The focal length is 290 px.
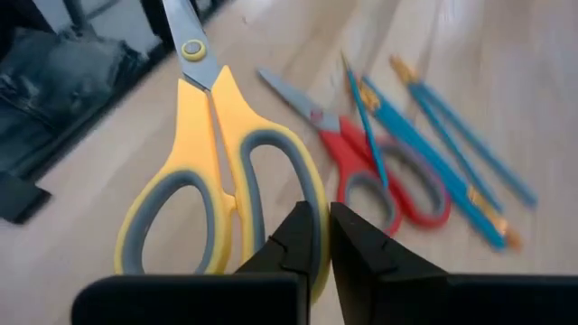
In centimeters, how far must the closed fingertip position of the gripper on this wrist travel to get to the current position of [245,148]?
3.7

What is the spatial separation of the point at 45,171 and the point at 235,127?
176 mm

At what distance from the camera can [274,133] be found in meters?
0.12

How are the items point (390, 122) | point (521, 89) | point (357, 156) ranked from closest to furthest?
1. point (357, 156)
2. point (390, 122)
3. point (521, 89)

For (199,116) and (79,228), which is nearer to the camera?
(199,116)

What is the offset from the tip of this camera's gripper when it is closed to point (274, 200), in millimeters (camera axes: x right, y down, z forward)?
(-21, 5, 82)

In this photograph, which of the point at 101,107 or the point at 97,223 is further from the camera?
the point at 101,107

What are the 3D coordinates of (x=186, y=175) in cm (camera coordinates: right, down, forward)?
(-3.9, 0.4, 11.0)

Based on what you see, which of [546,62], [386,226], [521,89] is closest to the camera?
[386,226]

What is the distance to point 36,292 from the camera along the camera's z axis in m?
0.16

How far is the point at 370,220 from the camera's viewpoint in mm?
183

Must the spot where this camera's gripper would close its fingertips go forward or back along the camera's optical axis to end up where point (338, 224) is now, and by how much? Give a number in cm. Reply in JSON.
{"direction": "back", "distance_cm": 2.4}

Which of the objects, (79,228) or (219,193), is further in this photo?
(79,228)

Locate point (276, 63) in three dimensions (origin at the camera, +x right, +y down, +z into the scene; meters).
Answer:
(-0.012, -0.094, 0.271)

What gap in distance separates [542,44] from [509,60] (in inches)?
1.99

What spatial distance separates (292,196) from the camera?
0.633 feet

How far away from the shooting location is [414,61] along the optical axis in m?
0.27

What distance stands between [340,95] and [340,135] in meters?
0.05

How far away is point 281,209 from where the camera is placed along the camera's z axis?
7.34 inches

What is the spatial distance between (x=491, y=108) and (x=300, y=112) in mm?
159

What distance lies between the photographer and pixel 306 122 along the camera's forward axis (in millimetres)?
230

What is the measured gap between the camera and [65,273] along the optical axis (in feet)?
0.55

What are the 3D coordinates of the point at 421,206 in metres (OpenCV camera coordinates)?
(0.085, 0.027, 0.190)

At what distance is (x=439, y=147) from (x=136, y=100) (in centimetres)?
24.5

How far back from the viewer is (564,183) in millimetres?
200

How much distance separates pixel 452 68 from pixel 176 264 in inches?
11.02

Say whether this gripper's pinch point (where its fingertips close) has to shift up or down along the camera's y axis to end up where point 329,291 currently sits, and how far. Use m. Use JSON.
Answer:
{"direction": "down", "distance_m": 0.051}
